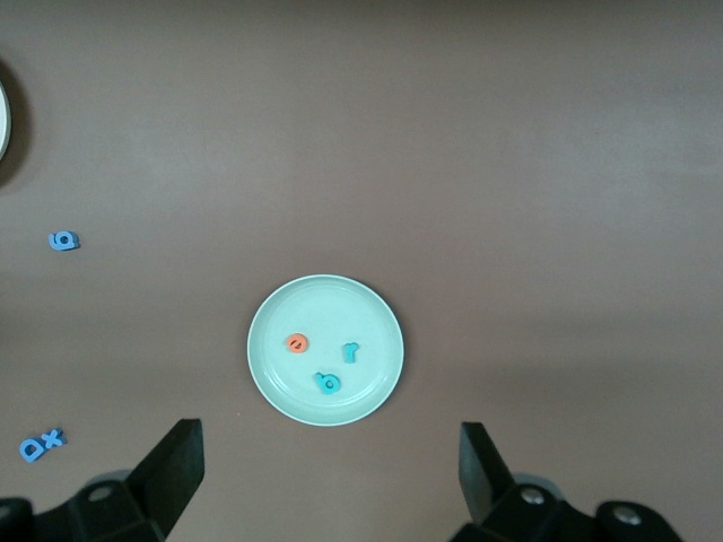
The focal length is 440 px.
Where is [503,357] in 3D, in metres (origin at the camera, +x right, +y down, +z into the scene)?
(0.180, 0.110, 0.566)

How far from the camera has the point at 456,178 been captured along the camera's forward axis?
1.783 ft

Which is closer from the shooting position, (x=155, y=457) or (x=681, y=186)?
(x=155, y=457)

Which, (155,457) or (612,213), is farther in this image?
(612,213)

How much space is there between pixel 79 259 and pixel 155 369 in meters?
0.178

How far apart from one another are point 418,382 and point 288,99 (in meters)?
0.396

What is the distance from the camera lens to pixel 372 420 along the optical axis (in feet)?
1.916

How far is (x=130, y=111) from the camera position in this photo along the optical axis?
1.806ft

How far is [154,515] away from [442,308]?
1.553ft

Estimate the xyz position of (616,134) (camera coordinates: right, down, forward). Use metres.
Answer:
(0.307, -0.168, 0.529)

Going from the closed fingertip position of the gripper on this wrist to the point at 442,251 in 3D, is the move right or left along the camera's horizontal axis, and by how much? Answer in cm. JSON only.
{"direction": "right", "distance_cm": 10.9}

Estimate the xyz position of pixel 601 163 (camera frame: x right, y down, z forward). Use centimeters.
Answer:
(29.2, -13.5, 53.3)

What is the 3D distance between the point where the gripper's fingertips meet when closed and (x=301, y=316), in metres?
0.408

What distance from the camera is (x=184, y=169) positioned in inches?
21.91

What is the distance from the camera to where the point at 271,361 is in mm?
573

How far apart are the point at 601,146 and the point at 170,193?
544mm

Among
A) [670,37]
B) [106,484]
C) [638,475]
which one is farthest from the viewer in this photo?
[638,475]

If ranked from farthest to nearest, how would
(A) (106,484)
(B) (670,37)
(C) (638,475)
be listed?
1. (C) (638,475)
2. (B) (670,37)
3. (A) (106,484)

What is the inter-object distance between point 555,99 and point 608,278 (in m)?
0.231

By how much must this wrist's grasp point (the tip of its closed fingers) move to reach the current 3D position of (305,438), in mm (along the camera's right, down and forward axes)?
(-69, 166, 428)

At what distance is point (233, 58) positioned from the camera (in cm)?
53.8

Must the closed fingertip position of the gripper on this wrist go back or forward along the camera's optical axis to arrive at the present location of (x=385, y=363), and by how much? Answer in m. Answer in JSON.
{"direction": "forward", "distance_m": 0.398}

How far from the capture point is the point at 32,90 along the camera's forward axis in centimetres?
55.2

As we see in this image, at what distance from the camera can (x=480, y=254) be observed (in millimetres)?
553

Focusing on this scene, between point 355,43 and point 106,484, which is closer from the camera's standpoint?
point 106,484

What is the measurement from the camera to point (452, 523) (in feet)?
1.952
